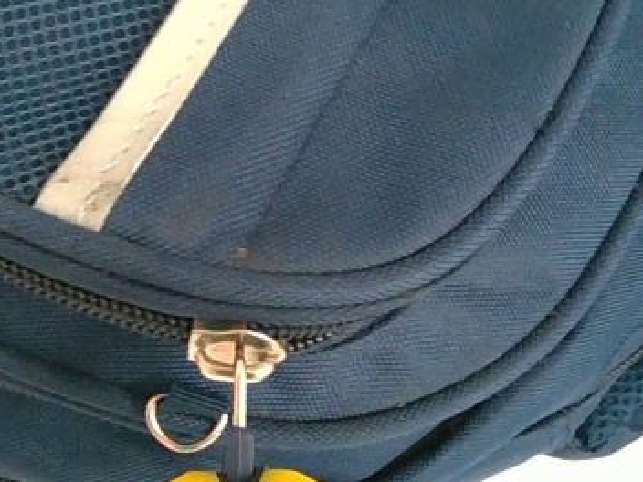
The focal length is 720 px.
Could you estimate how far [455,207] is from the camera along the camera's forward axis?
0.353 feet

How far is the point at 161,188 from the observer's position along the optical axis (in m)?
0.093

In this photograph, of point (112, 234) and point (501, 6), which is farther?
point (501, 6)

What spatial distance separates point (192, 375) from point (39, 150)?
41mm

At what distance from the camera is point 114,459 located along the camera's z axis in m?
0.132

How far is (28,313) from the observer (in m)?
0.104

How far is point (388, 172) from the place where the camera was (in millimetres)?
107

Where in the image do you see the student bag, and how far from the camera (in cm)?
(432, 84), 11.6 cm

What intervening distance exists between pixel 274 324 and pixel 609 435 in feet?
0.499

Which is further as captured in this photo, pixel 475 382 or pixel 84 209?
pixel 475 382

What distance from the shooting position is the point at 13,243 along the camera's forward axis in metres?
0.088

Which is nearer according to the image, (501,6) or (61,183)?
(61,183)

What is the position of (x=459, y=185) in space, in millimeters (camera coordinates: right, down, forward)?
(20, -8, 109)

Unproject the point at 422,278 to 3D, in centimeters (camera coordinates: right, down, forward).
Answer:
(1.4, 0.5, 10.2)

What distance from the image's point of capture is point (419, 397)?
0.124 metres

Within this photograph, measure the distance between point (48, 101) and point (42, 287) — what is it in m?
0.026

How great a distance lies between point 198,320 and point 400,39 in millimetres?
57

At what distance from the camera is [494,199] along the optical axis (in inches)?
4.38
